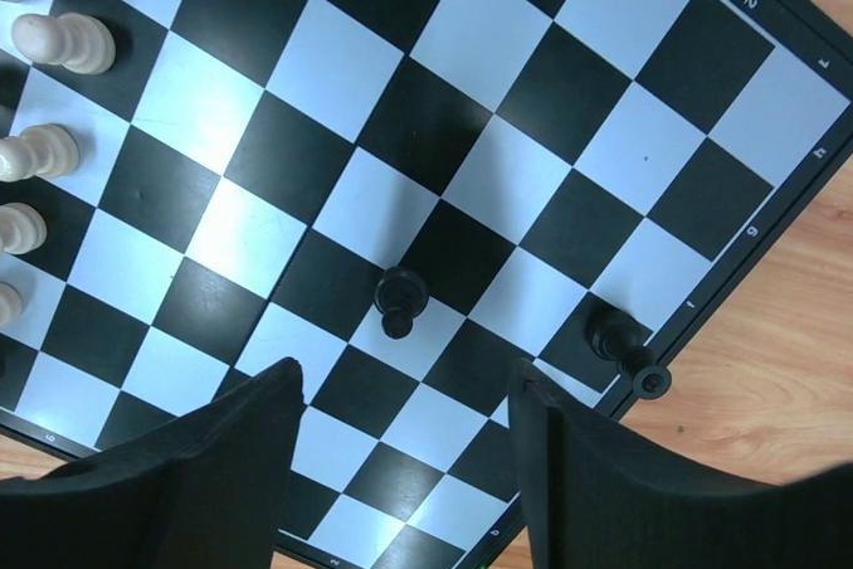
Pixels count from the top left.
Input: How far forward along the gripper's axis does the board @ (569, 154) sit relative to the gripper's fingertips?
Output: Close to 6.9 centimetres.
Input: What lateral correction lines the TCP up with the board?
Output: Should be 5.3 centimetres to the right.
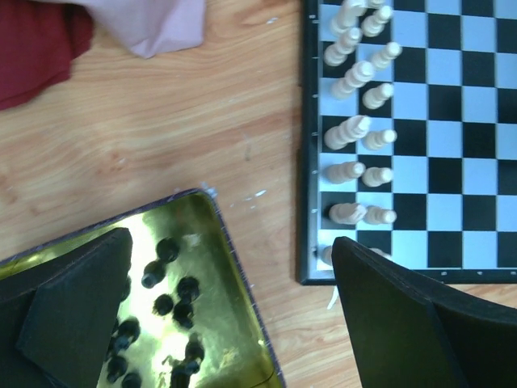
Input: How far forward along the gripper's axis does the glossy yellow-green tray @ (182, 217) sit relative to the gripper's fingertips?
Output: Close to 8.9 centimetres.
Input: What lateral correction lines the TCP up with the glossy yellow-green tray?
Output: Should be 4.2 centimetres to the left.
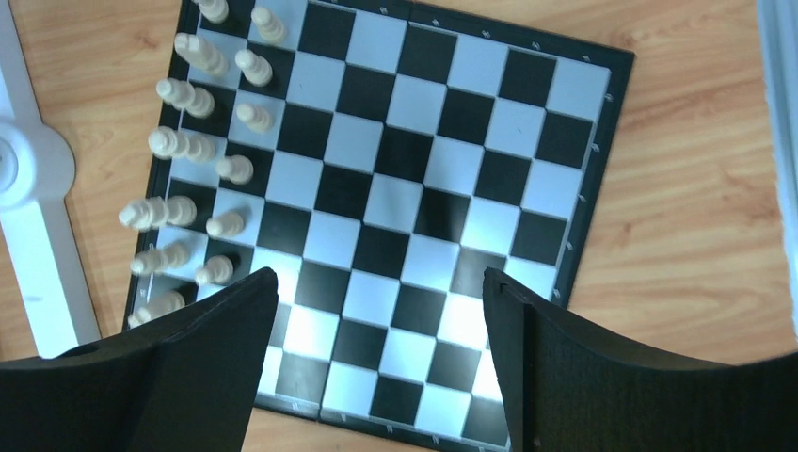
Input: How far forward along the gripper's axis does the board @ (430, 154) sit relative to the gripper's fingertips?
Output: Close to 11.6 centimetres.
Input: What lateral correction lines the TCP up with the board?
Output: Should be 2.8 centimetres to the right.
